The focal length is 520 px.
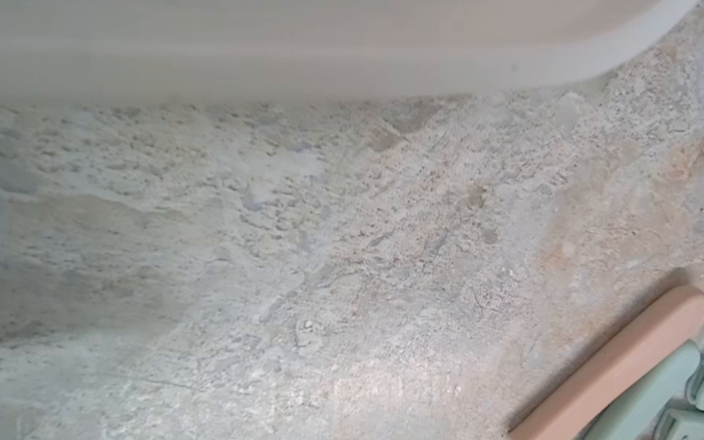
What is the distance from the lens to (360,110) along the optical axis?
13.6 centimetres

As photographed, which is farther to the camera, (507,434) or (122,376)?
(507,434)

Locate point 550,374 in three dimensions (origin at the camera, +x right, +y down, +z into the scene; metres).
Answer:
(0.074, 0.055, 0.183)

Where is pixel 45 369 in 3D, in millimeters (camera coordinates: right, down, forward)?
(-66, 32, 128)

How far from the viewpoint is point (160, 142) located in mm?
124

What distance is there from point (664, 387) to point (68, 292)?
20.8 cm

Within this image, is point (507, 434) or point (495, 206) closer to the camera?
point (495, 206)

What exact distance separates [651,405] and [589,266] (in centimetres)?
7.2

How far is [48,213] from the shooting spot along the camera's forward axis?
121mm

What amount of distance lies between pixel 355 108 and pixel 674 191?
0.128m

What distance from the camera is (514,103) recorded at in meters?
0.149

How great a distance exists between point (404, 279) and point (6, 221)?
0.091 metres

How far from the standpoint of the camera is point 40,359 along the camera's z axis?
0.416 feet

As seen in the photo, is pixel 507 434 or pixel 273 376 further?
pixel 507 434

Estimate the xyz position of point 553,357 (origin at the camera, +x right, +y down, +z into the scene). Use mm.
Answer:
(75, 48, 180)

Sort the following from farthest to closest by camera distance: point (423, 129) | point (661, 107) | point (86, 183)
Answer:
1. point (661, 107)
2. point (423, 129)
3. point (86, 183)

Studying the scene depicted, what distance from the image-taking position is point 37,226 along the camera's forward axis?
0.395ft

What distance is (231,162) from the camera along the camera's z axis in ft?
0.424

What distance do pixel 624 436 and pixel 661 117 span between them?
12.0cm

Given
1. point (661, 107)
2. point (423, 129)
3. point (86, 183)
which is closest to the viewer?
point (86, 183)

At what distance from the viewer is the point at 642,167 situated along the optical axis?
17.2 cm

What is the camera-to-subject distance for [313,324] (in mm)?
146

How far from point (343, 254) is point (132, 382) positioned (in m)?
0.058
